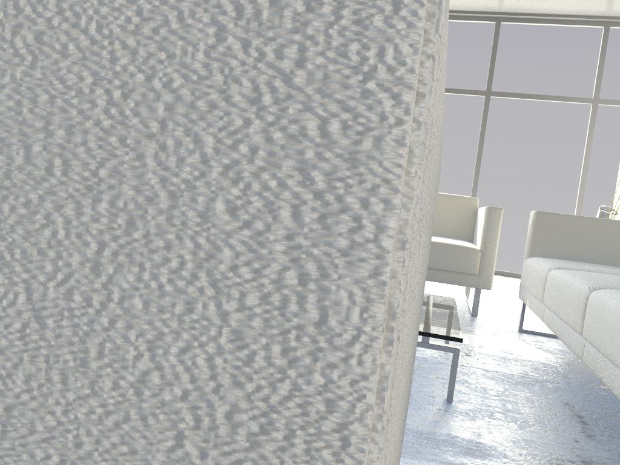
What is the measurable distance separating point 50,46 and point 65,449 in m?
0.13

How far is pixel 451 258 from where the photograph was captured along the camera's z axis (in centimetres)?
285

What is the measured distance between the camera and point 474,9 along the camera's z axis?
5129 millimetres

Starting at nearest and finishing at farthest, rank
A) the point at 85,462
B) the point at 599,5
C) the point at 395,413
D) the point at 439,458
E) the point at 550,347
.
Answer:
1. the point at 85,462
2. the point at 395,413
3. the point at 439,458
4. the point at 550,347
5. the point at 599,5

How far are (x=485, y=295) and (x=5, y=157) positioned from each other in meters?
3.80

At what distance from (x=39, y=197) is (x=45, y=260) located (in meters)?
0.02

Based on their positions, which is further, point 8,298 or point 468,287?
point 468,287

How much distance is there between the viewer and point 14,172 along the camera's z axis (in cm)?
18

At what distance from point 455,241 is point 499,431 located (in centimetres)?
175

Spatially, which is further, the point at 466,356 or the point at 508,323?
the point at 508,323

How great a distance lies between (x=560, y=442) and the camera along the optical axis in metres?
1.30

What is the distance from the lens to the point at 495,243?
9.24 feet

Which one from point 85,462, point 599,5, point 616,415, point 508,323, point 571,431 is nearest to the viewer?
point 85,462

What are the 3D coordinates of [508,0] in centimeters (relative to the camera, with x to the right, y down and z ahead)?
(179, -208, 482)

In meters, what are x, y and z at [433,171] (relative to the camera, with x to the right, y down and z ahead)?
(0.07, -0.04, 0.31)

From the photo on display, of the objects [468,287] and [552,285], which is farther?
[468,287]

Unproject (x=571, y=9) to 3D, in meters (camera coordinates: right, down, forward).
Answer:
(2.36, -2.01, 4.84)

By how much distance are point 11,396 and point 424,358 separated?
72.1 inches

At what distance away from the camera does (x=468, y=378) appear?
173cm

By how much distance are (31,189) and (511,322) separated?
293 cm

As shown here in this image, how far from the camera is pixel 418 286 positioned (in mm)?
315

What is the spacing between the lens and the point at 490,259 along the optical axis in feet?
9.26

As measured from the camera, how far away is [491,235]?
282 centimetres
